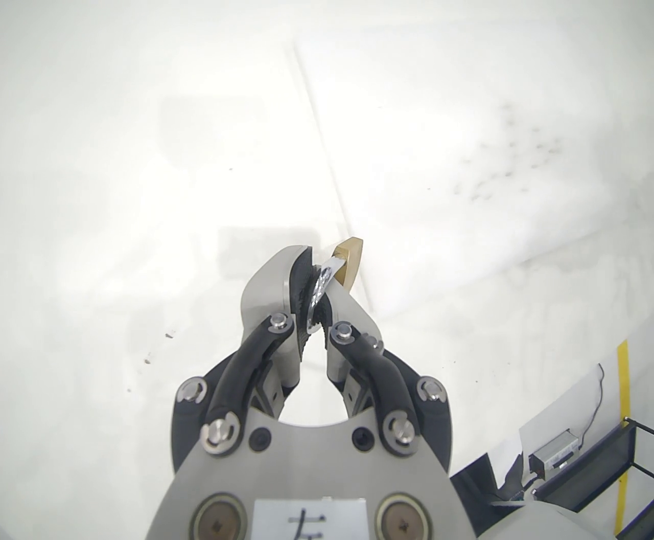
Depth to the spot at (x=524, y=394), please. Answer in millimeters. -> 240 mm
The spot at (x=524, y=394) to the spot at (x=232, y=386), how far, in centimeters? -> 30.9 cm
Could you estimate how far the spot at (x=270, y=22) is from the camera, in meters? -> 0.147 m
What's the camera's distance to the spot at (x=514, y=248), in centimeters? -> 20.5 cm
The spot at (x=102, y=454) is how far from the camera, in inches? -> 6.6 in
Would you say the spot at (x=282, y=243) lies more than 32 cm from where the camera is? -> no
